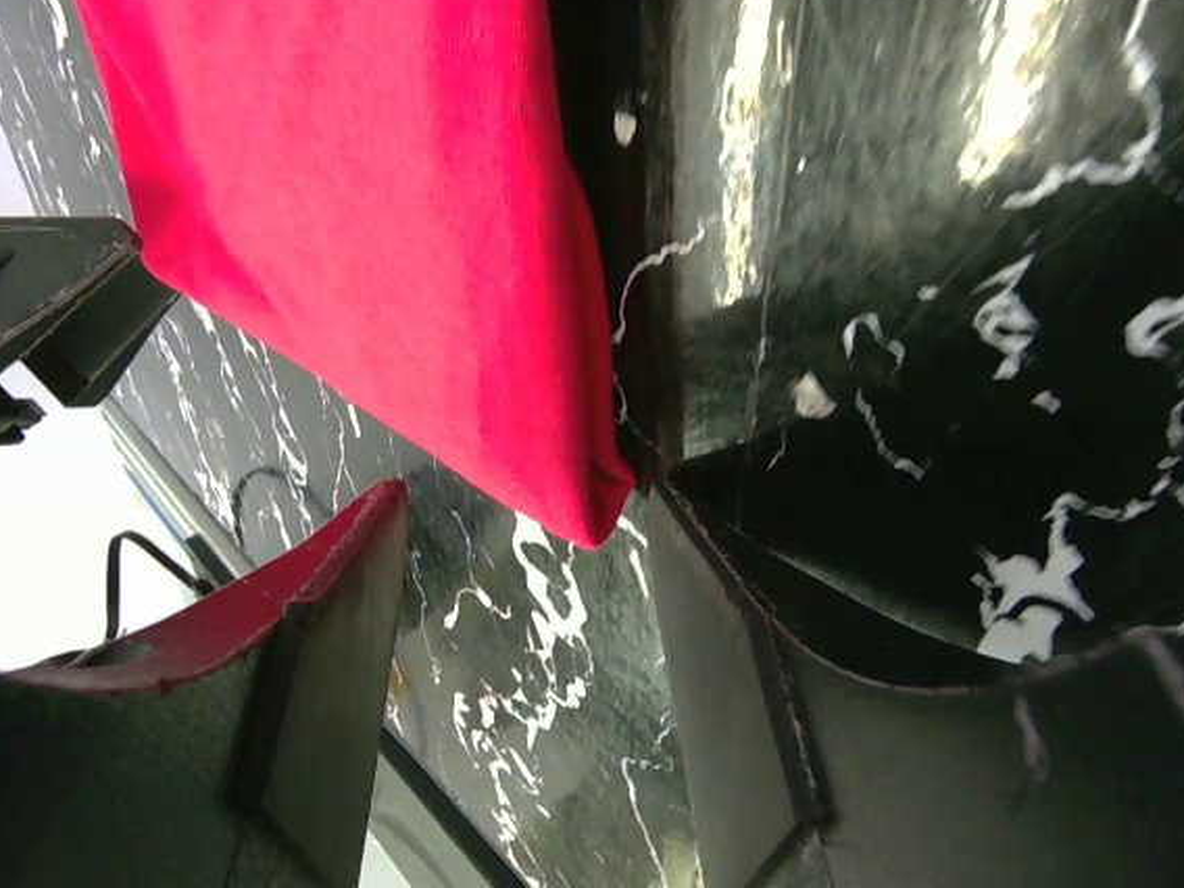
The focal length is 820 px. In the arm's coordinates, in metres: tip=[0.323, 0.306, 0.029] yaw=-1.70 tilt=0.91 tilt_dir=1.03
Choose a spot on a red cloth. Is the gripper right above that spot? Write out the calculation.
Red cloth: at (326, 55)
Spot straight below the gripper: (548, 490)
Offset right in the image ≈ -0.060 m
Offset up in the image ≈ 0.070 m
Image right, in the arm's axes = (cos(yaw), sin(yaw)) = (cos(-1.70), sin(-1.70)) = (-0.129, -0.992)
Image up, in the arm's axes = (-sin(yaw), cos(yaw)) = (0.992, -0.129)
Move = offset right × image right + offset up × image up = -0.060 × (-0.129, -0.992) + 0.070 × (0.992, -0.129) = (0.077, 0.050) m
Target = tip + move = (0.323, 0.306) + (0.077, 0.050) = (0.400, 0.356) m
Distance to move = √(0.077² + 0.050²) = 0.092 m
Lined up (within 0.02 m)? 0.092 ≥ 0.02, so no
